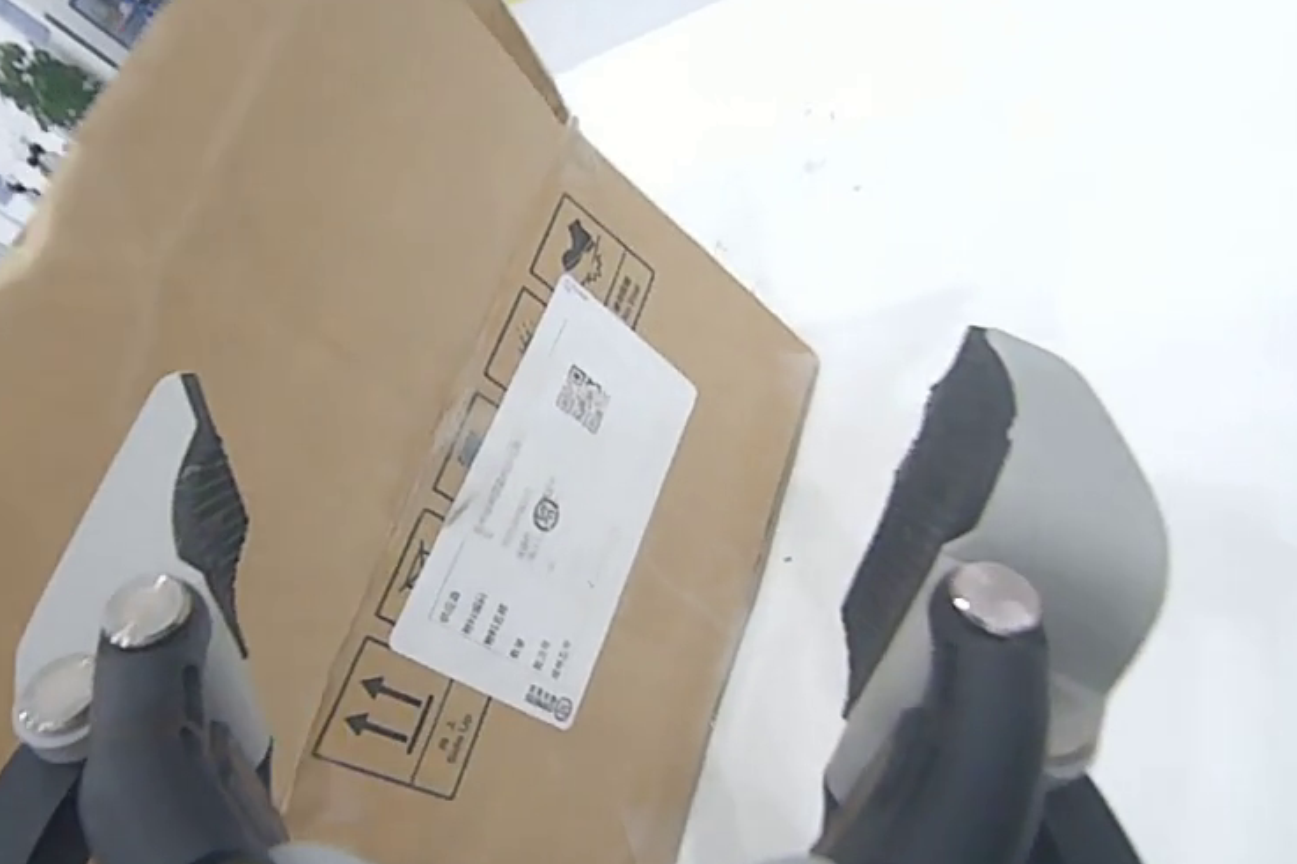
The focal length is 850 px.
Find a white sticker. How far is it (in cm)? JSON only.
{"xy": [512, 607], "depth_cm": 26.6}
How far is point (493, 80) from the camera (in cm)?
27.0
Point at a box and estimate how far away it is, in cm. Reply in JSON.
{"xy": [333, 187], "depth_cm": 23.5}
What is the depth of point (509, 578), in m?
0.27
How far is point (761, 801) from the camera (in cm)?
28.8
